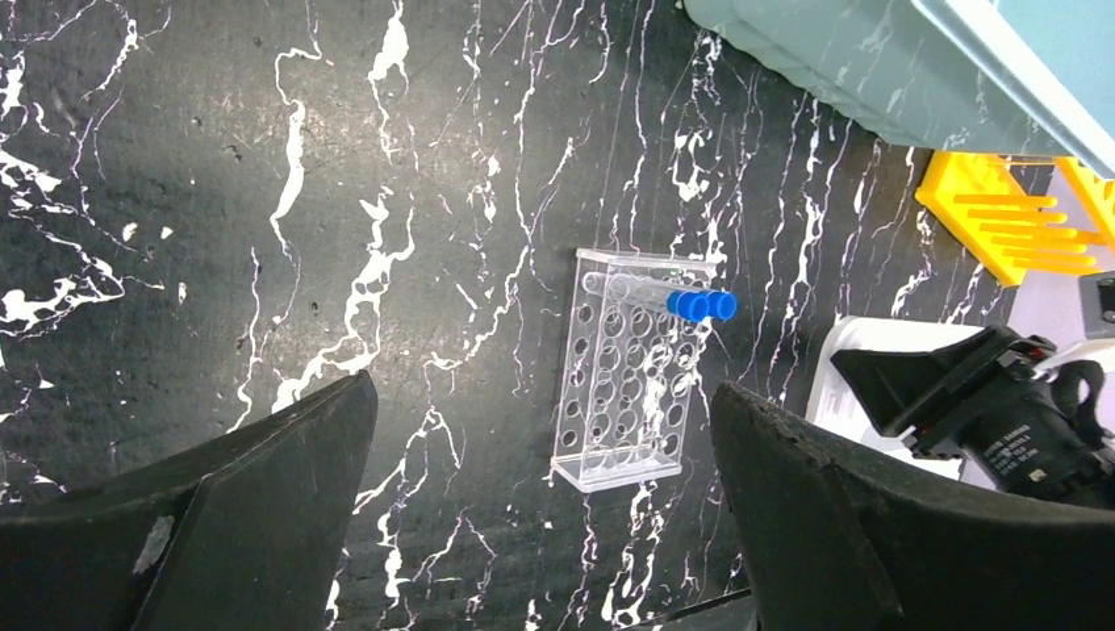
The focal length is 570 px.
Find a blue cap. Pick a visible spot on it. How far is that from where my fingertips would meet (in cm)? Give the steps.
Where the fingertips would meet: at (538, 388), depth: about 14.9 cm
Blue cap: at (687, 303), depth: about 25.5 cm
Forward = object depth - fingertip depth = 25.5 - 14.9 = 10.6 cm
Right of the fingertips: about 6.5 cm
Down from the fingertips: about -2.6 cm
Distance = sqrt(forward^2 + right^2 + down^2) = sqrt(10.6^2 + 6.5^2 + (-2.6)^2) = 12.7 cm
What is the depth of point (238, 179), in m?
0.228
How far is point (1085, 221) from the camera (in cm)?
60.9
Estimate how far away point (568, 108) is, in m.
0.296
